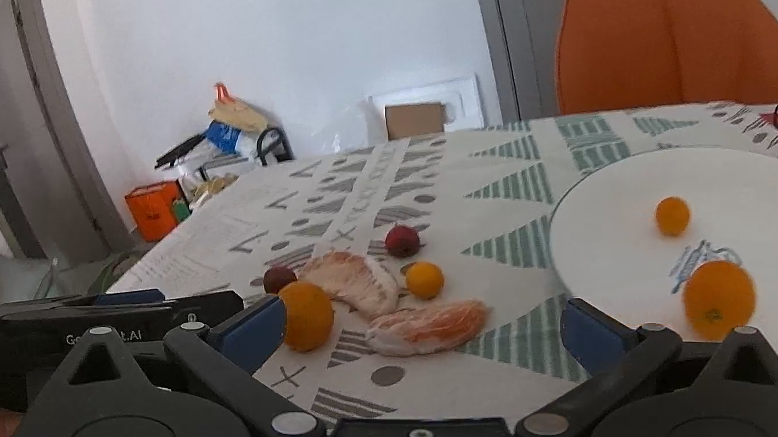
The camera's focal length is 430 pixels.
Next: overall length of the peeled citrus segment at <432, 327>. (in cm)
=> 6.6 centimetres
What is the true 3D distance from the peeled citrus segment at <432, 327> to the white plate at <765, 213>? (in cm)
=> 22.7 centimetres
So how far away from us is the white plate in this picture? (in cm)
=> 21.6 centimetres
